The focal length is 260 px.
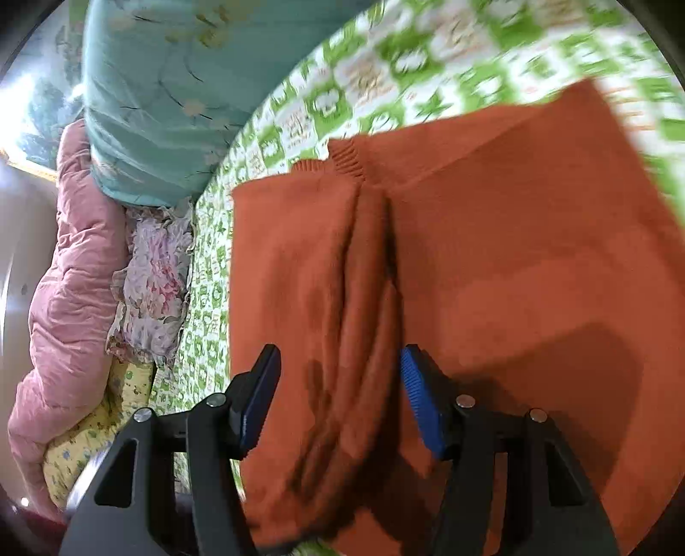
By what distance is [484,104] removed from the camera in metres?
0.12

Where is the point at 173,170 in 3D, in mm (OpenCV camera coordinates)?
(-299, -196, 365)

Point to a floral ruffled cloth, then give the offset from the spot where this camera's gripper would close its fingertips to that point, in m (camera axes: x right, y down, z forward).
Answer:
(150, 291), offset (-0.445, -0.011, 0.359)

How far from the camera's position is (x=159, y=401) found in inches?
20.60

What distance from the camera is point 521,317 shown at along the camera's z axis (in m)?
0.09

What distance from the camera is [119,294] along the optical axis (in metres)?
0.49

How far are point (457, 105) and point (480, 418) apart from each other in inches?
6.80

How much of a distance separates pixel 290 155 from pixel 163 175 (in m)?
0.33

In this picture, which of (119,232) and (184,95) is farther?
(119,232)

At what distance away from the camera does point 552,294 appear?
0.279 feet

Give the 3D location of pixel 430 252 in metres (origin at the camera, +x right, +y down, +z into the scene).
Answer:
(0.047, -0.015, 0.132)

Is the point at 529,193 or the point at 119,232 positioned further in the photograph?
the point at 119,232

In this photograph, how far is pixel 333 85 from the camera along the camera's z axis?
0.552ft

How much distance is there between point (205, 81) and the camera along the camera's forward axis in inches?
7.65

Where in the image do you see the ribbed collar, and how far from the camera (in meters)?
(346, 162), 0.162 meters

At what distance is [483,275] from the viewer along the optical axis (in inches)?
4.31

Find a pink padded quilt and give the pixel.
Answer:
(69, 278)

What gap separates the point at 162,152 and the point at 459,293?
45.0 centimetres

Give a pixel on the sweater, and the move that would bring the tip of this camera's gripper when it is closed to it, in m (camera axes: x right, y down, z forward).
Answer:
(367, 299), offset (0.012, -0.027, 0.004)

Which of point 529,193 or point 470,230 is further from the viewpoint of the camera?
point 470,230

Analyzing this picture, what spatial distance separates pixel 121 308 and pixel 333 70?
0.69m
